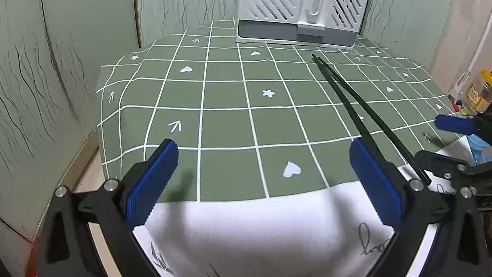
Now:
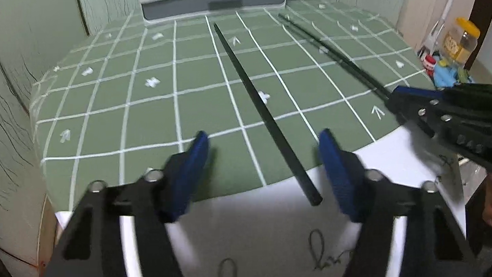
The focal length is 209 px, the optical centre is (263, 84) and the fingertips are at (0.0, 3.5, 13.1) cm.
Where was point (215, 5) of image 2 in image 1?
[301, 37]
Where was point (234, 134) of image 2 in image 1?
[345, 141]
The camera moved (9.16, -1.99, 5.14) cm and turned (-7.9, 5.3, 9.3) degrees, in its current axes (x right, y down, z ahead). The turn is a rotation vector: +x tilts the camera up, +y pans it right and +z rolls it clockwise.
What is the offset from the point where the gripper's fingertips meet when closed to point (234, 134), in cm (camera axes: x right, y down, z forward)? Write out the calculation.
Match in image 1: (345, 141)
Lens distortion: too large to triangulate
Estimated depth ~ 14.9 cm
Right of the camera = (x - centre x) * depth / focal length = (234 - 263) * 14.9 / 209 = -2.1 cm
Down from the camera = (y - centre y) * depth / focal length = (134 - 84) * 14.9 / 209 = 3.6 cm
Offset = (right, down, depth) - fingertips = (-2.1, 3.6, 14.9) - (0.0, 3.5, 13.1) = (-2.1, 0.1, 1.8) cm
Between the fingers? no
